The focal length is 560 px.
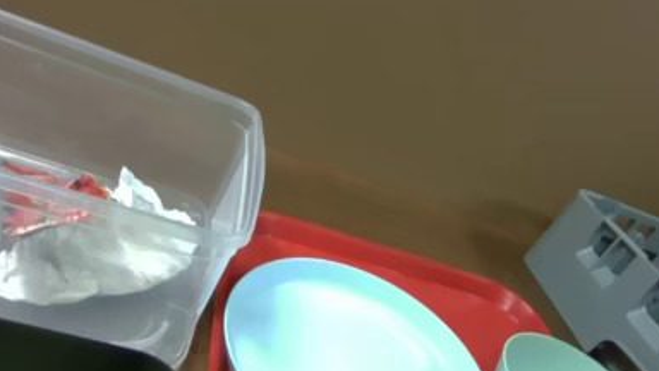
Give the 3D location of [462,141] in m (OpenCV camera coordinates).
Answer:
(0.154, -0.050, 0.649)

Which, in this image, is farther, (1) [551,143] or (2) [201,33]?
(1) [551,143]

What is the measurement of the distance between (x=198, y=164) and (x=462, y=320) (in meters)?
0.255

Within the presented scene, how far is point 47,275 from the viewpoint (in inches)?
11.52

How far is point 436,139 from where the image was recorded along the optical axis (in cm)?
64.6

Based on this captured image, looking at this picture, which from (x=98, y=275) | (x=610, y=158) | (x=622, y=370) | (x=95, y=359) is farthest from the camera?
(x=610, y=158)

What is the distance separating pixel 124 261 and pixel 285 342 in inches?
4.49

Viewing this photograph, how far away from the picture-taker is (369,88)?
1.997ft

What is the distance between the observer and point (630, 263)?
51.2cm

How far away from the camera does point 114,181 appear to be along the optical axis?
42.5cm

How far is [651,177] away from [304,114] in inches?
17.58

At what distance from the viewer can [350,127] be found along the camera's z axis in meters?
0.627

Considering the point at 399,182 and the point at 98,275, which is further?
the point at 399,182

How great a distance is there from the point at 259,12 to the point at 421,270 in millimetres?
295

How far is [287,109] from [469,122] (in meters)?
0.207

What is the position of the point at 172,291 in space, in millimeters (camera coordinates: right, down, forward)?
(-93, 63, 327)

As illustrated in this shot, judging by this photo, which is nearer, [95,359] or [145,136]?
[95,359]

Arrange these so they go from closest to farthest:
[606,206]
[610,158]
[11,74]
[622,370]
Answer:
[11,74]
[622,370]
[606,206]
[610,158]

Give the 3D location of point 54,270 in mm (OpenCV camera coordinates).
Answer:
(-147, 45, 292)

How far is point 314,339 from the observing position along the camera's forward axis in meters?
0.369

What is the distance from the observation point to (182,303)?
0.326m

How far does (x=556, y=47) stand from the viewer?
60.9 centimetres

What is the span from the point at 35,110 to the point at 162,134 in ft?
0.289
